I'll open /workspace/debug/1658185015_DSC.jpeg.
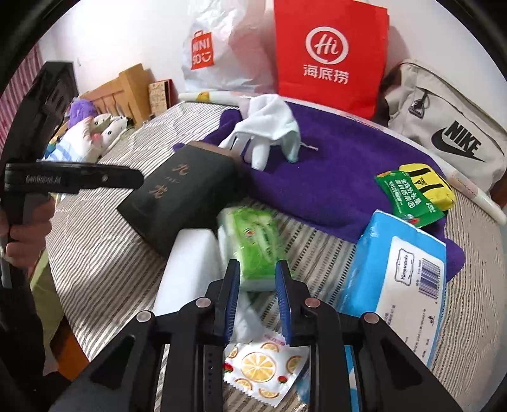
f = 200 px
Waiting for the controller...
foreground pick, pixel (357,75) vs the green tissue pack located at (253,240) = the green tissue pack located at (253,240)
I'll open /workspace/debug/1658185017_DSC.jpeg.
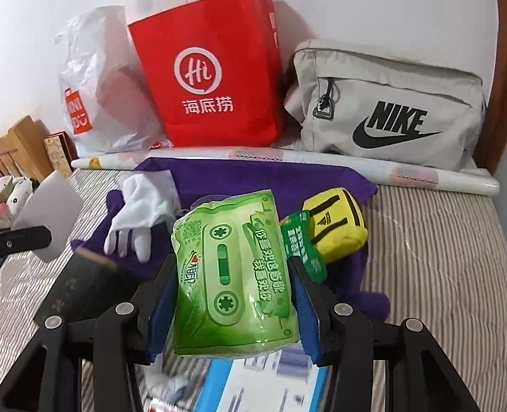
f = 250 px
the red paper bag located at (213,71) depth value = 35cm
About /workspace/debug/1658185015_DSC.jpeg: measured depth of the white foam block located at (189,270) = 12cm
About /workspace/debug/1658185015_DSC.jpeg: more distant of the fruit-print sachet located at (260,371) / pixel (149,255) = pixel (149,255)
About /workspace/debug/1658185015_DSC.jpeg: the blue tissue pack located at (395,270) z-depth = 11cm
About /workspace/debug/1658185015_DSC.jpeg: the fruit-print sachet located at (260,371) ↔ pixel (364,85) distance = 46cm
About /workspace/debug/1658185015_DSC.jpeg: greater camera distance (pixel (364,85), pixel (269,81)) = pixel (269,81)
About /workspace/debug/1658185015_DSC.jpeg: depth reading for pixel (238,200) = 22cm
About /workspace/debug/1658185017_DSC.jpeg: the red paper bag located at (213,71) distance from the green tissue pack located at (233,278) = 35cm
